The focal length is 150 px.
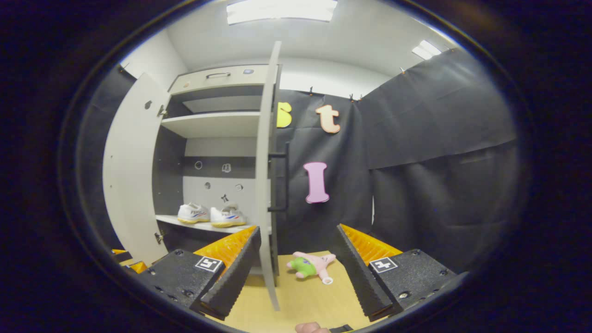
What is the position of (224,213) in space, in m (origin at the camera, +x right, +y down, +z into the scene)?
(-0.250, 0.170, 0.445)

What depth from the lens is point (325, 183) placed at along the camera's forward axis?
991mm

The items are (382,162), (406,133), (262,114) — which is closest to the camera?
(262,114)

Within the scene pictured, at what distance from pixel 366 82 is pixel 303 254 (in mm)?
1977

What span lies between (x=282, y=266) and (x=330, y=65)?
7.116ft

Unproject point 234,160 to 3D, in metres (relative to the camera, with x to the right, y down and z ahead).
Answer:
(-0.316, -0.055, 0.697)

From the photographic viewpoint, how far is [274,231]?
0.406m

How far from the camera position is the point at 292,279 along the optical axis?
529mm

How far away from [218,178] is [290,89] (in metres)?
1.032

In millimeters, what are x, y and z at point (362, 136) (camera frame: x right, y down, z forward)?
(528, -309, 1084)

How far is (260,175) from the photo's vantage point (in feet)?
0.631

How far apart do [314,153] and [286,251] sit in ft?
2.660

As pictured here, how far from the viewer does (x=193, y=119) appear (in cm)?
44.9

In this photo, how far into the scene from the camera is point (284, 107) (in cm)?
105.4

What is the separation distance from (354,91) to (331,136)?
69.1 centimetres

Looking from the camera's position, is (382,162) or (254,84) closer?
(254,84)

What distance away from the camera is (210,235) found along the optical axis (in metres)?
0.574

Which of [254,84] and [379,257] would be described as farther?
[254,84]

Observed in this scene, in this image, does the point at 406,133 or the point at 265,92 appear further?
the point at 406,133

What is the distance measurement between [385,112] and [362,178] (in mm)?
600

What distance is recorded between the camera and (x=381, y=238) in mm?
881

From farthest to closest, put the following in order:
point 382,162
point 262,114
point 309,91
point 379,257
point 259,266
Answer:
point 309,91 > point 382,162 > point 259,266 > point 262,114 > point 379,257

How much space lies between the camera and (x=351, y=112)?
3.707ft
